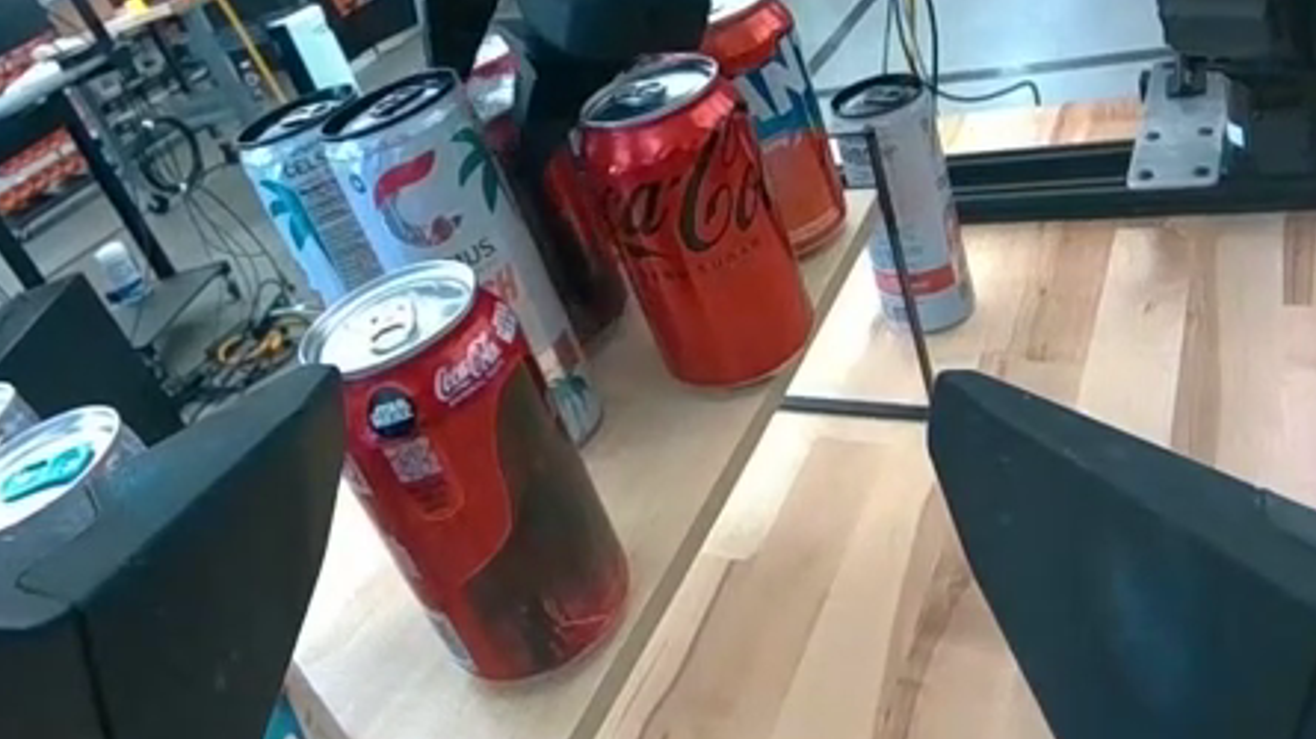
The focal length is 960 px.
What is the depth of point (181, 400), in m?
2.895
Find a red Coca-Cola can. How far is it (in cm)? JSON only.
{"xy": [672, 158], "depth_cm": 34.8}
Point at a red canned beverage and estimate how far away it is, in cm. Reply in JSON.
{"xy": [468, 474], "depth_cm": 25.7}
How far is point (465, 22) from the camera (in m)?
0.421
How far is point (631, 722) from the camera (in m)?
0.444
